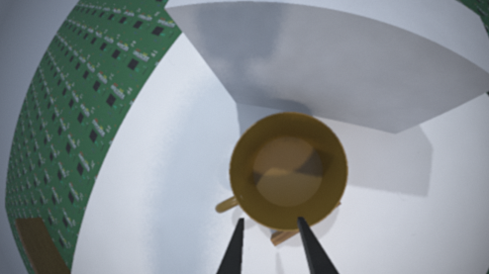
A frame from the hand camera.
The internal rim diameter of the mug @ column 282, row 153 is 9.6 centimetres.
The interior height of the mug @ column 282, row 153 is 7.4 centimetres.
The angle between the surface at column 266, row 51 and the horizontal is 90°.
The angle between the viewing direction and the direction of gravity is 16°.
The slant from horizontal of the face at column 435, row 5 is 0°.
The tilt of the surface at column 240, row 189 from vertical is 5°.
